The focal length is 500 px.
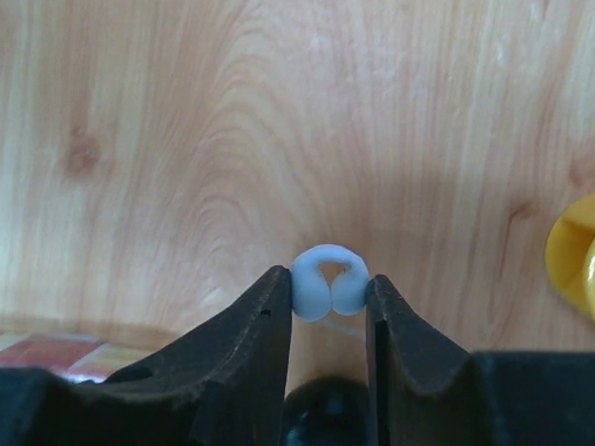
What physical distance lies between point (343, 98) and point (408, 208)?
4.0 centimetres

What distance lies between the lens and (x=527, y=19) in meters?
0.141

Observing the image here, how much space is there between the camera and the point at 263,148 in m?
0.160

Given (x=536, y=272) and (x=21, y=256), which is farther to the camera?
(x=21, y=256)

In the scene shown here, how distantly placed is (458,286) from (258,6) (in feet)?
0.349

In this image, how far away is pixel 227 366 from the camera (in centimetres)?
8.1

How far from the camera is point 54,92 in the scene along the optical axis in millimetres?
168

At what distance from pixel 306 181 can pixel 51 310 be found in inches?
3.87

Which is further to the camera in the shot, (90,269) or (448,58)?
(90,269)

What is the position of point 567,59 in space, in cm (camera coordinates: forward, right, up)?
(14.1, 8.0, 4.9)

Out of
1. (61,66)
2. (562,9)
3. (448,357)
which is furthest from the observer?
(61,66)

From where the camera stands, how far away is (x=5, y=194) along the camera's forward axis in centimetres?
17.6

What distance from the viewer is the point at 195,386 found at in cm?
6.8

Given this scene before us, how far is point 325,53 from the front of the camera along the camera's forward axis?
6.00 inches

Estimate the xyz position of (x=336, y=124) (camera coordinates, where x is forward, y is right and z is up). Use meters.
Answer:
(0.155, 0.012, 0.030)

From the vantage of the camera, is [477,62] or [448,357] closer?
[448,357]

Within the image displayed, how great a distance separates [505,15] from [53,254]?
0.162 metres

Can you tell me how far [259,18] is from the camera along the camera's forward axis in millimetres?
154

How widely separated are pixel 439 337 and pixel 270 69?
0.328 ft

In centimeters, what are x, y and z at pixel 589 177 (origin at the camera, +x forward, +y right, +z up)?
(14.5, 8.9, 1.4)

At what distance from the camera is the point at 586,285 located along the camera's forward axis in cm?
12.0

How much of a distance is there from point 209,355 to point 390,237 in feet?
0.276

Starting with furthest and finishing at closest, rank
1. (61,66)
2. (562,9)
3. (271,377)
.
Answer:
1. (61,66)
2. (562,9)
3. (271,377)
